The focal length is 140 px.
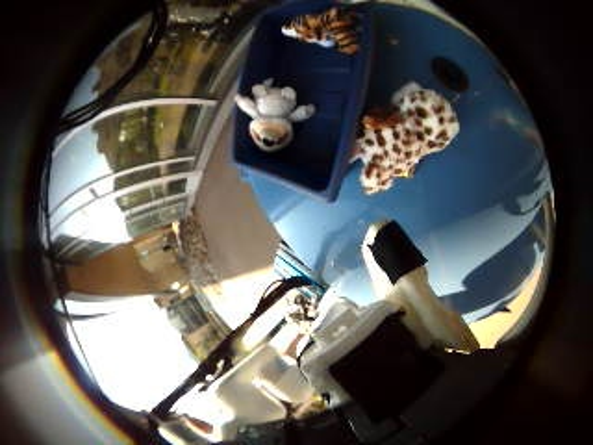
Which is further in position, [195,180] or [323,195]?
[195,180]

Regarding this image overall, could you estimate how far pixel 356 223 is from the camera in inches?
10.40

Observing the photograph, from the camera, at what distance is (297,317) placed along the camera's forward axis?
63.7 cm

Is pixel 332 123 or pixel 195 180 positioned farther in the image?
pixel 195 180

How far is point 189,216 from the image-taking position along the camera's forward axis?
11.753ft

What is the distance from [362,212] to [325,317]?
32.5 centimetres

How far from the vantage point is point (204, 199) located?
2.671 meters

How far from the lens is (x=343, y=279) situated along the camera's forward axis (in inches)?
12.75

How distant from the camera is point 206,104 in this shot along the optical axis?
114.7 centimetres

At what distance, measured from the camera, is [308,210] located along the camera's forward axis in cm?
32.5

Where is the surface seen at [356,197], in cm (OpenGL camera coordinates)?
(11.3, 4.0, -24.9)

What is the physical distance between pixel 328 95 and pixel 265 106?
117 mm

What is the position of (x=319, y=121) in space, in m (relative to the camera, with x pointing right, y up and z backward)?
(0.045, 0.183, -0.230)

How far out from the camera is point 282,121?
0.228 metres

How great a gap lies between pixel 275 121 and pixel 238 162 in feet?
0.361

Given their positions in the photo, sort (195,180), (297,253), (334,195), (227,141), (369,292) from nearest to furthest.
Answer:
(334,195) < (369,292) < (297,253) < (227,141) < (195,180)

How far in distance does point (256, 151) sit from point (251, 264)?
2.221 m

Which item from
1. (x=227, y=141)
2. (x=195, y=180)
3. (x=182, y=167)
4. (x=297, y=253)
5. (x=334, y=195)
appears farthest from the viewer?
(x=195, y=180)

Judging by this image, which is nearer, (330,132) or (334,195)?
(334,195)

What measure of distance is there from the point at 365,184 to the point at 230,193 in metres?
2.071

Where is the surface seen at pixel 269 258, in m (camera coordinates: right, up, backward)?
(-0.347, -0.529, -1.823)

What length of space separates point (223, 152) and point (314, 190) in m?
2.083

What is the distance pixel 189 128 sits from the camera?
55.84 inches
